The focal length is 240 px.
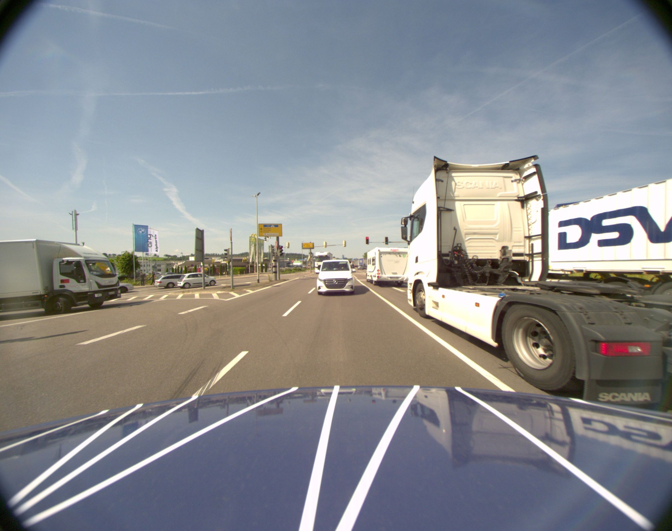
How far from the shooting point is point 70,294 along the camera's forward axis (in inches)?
444

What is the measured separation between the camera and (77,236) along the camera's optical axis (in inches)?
1469

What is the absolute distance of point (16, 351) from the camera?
536 centimetres

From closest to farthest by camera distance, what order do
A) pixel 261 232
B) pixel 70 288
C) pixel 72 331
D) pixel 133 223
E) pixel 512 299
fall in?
pixel 512 299 < pixel 72 331 < pixel 70 288 < pixel 261 232 < pixel 133 223

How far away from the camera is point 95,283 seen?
11736 mm

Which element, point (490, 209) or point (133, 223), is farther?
point (133, 223)

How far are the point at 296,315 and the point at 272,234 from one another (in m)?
19.3

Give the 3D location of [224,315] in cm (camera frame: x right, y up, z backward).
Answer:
(-401, -168, -842)

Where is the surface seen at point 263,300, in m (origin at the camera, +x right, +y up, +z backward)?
(-3.75, -1.62, -12.03)

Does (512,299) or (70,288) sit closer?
(512,299)

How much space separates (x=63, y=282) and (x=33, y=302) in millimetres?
1527

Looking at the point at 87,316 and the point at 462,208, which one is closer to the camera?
the point at 462,208

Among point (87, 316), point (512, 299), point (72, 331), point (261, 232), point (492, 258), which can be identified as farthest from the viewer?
point (261, 232)

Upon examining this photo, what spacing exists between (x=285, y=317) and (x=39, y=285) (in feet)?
40.9

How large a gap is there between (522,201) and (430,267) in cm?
279

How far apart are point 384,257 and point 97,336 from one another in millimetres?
13313

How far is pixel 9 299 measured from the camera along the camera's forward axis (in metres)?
10.6

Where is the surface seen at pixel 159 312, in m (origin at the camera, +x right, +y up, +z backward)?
(-7.32, -1.84, -9.70)

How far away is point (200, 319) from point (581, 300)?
930 centimetres

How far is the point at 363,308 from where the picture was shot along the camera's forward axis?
868 cm

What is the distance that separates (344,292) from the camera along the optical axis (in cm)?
1402

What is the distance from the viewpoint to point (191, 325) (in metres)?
7.05

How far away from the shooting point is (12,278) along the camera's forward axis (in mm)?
10600
